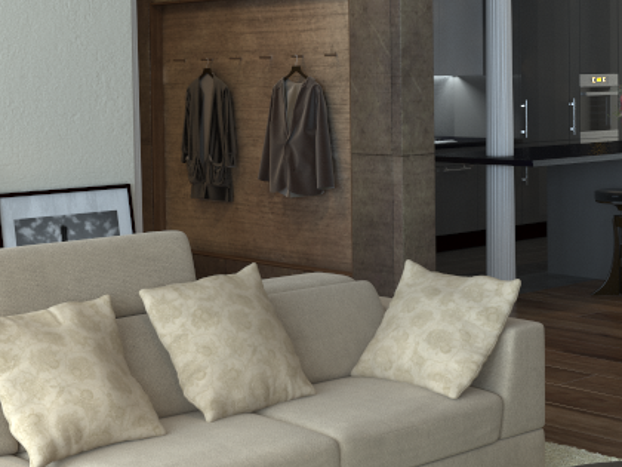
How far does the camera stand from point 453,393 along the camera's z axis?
4439 millimetres

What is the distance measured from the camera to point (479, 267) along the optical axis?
10.1 metres

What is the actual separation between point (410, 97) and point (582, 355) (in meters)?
1.68

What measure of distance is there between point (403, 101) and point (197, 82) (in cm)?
192

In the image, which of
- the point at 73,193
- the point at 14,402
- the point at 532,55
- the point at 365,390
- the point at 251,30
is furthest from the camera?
the point at 532,55

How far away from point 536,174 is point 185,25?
4.17 meters

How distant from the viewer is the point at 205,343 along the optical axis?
4.23 metres

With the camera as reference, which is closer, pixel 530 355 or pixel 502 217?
pixel 530 355

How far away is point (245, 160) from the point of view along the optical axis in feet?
27.8

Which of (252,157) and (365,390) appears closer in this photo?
(365,390)

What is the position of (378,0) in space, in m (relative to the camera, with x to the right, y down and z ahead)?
(0.38, -1.31, 7.31)

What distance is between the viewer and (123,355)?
4130mm

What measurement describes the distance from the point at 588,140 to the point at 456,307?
794cm

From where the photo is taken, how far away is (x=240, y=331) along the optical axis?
430 centimetres

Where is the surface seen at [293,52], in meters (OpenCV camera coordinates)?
(-0.10, -1.11, 8.03)

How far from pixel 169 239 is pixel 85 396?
2.61 feet

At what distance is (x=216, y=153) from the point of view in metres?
8.57

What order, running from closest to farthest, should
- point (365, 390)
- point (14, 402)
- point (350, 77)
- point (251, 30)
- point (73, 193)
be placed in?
point (14, 402)
point (365, 390)
point (73, 193)
point (350, 77)
point (251, 30)

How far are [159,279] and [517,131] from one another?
7612 mm

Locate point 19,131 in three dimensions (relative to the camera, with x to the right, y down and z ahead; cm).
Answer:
(-126, -44, 568)

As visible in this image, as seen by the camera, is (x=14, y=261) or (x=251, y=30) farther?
(x=251, y=30)

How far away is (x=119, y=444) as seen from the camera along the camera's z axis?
12.8 ft

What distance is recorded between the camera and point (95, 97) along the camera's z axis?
5.93 meters
